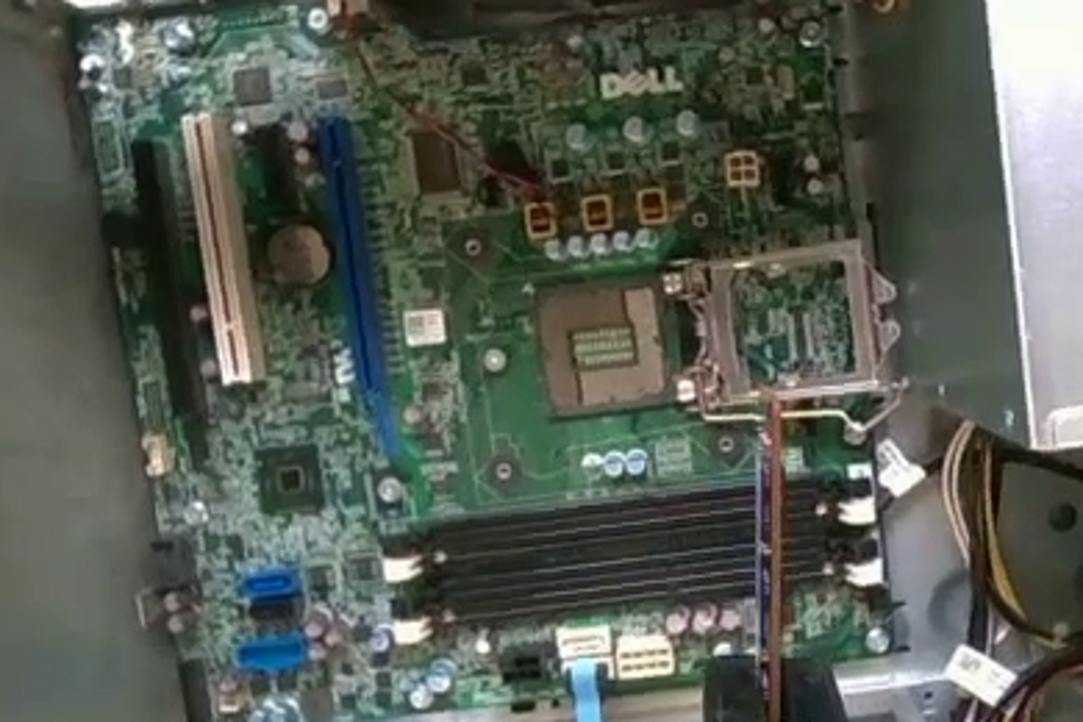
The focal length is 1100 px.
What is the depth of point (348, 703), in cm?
37.8
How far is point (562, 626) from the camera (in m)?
0.376
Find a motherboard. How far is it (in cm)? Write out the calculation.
Pixel: (476, 298)
Opposite edges: (134, 383), (888, 300)
Apparent size = √((888 − 134)² + (383 − 300)²) = 759 px
Physical size ≈ 25.0 cm
Depth = focal length × physical size / apparent size = 1100 × 25.0 / 759 = 36.2 cm
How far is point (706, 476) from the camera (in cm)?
37.2
